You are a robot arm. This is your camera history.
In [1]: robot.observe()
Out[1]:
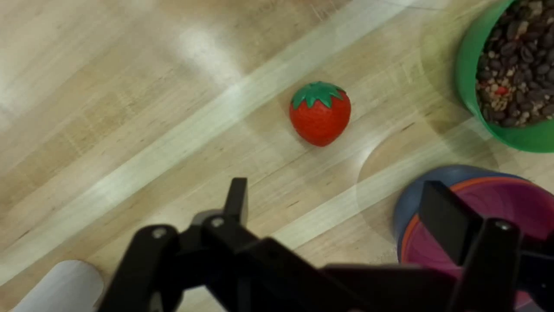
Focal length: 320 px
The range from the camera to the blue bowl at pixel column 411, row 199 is 26.9 cm.
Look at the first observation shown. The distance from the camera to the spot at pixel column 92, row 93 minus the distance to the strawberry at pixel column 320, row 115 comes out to 3.7 cm.
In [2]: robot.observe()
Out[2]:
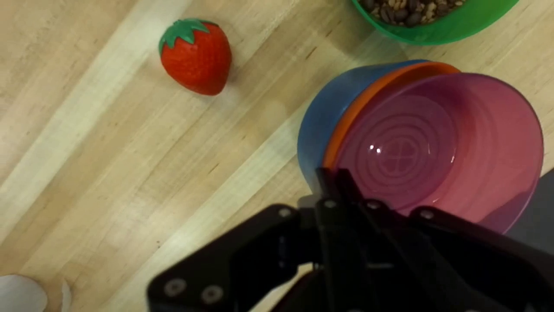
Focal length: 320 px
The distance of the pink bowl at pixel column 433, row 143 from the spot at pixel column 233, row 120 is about 14.5 cm.
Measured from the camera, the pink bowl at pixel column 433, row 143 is 21.3 cm away.
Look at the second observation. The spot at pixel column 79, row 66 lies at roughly 22.8 cm from the camera.
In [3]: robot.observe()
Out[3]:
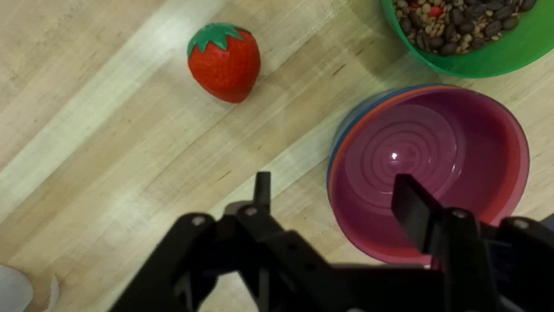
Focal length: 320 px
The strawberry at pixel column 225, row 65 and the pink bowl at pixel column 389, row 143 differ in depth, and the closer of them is the strawberry.
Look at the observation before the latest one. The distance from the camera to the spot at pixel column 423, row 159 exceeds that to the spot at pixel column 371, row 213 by 9.7 cm.
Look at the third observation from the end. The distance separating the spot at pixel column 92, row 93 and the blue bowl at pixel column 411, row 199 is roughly 27.7 cm.
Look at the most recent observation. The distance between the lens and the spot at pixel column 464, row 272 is 8.3 cm.
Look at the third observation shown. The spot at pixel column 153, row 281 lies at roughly 8.4 cm from the camera.
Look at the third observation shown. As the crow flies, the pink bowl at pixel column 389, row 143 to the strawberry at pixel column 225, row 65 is 13.4 cm.
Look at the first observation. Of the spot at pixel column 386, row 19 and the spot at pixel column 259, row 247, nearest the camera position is the spot at pixel column 259, row 247.
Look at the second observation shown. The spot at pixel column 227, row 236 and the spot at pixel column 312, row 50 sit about 17.2 cm from each other.
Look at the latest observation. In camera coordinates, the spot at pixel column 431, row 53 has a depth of 21.2 cm.
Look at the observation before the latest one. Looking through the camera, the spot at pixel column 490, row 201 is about 20.2 cm away.
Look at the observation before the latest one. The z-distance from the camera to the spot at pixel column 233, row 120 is 25.1 cm.
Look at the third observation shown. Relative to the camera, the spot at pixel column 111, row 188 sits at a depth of 25.6 cm.
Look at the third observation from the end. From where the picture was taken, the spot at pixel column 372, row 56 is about 24.7 cm away.
